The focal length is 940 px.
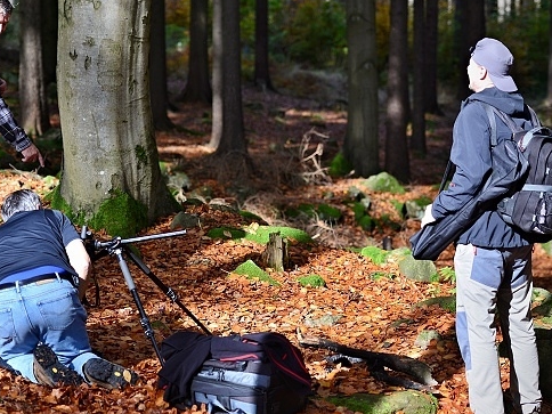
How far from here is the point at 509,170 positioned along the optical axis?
5.29 metres

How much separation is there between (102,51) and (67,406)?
4.90 meters

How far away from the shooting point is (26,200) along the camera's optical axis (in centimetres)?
609

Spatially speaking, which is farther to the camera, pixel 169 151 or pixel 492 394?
pixel 169 151

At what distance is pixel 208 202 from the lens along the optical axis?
1227 cm

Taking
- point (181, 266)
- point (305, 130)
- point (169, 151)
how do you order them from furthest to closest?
point (305, 130) → point (169, 151) → point (181, 266)

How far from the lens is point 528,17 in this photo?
36903 mm

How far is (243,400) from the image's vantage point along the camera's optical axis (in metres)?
5.67

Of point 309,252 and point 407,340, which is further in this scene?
point 309,252

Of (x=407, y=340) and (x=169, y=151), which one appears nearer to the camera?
(x=407, y=340)

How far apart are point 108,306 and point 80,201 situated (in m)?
2.20

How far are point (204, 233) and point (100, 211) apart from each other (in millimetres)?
1233

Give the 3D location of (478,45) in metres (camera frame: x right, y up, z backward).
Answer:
(1.15, 0.92, -5.46)

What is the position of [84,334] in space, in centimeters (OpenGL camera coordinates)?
(-125, -83, -605)

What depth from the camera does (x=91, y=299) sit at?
311 inches

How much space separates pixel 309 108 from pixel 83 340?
21.7 metres

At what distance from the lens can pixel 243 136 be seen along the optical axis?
55.2 ft

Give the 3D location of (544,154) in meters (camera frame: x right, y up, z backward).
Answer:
(1.48, 0.29, -5.29)

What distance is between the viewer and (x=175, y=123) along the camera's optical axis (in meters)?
21.3

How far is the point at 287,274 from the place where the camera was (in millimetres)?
9516

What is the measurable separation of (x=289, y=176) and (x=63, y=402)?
34.1ft

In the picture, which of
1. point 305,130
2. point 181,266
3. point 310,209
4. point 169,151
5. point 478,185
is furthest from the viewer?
point 305,130

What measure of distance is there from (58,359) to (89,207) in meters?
3.97
